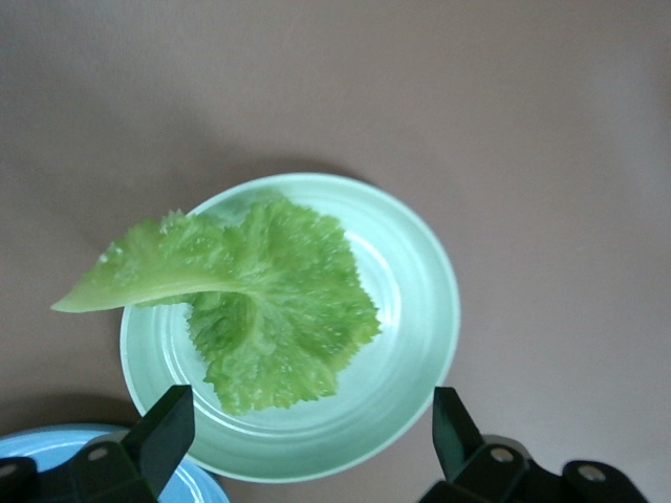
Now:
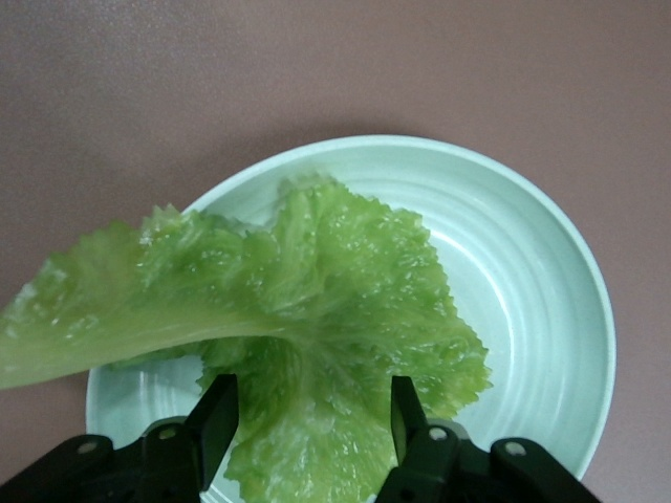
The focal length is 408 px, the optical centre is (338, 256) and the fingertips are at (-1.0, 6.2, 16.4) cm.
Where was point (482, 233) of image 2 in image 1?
[380, 233]
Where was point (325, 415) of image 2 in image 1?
[269, 343]
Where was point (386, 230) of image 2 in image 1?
[316, 228]
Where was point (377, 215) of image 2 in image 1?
[310, 218]
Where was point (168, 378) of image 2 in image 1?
[168, 318]
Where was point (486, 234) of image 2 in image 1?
[382, 234]
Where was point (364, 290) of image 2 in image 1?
[299, 267]
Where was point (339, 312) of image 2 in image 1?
[281, 280]
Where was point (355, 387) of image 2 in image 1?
[290, 327]
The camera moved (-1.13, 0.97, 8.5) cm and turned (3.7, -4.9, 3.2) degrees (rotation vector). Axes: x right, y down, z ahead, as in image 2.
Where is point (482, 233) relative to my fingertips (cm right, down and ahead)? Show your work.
Same point in image 1: (380, 233)
Lens distortion: small
Corrected for the turn = (380, 233) rotated by (-3.7, 4.9, -3.2) degrees = (415, 256)
Disparity in x = 415 − 482 = -67 px
Pixels from centre = 415 − 338 = 77 px
Depth = (focal length × move right − pixels from centre × move ahead) ÷ disparity = (408 × (-1.13) − 77 × 8.5) ÷ (-67) = (-461.04 − 654.5) ÷ (-67) = -1115.54 ÷ (-67) = 16.6 cm
Right of the camera = (x − centre x) × depth ÷ focal length = (482 − 338) × 16.6 ÷ 408 = 5.9 cm
Down from the camera = (y − centre y) × depth ÷ focal length = (233 − 256) × 16.6 ÷ 408 = -0.9 cm
Offset = (right, down, depth) − fingertips = (5.9, -0.9, 16.6) − (-1.0, 6.2, 16.4) = (6.9, -7.1, 0.2) cm
Between the fingers? no
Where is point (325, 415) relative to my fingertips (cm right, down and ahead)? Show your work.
Same point in image 1: (269, 343)
Lens distortion: small
Corrected for the turn = (269, 343) rotated by (-3.7, 4.9, -3.2) degrees = (309, 373)
Disparity in y = 373 − 415 = -42 px
Pixels from centre = 373 − 256 = 117 px
Depth = (focal length × move down − pixels from centre × move ahead) ÷ disparity = (408 × 0.97 − 117 × 8.5) ÷ (-42) = (395.76 − 994.5) ÷ (-42) = -598.74 ÷ (-42) = 14.3 cm
Right of the camera = (x − centre x) × depth ÷ focal length = (325 − 338) × 14.3 ÷ 408 = -0.5 cm
Down from the camera = (y − centre y) × depth ÷ focal length = (415 − 256) × 14.3 ÷ 408 = 5.6 cm
Offset = (right, down, depth) − fingertips = (-0.5, 5.6, 14.3) − (-1.0, 6.2, 16.4) = (0.5, -0.6, -2.1) cm
Between the fingers? yes
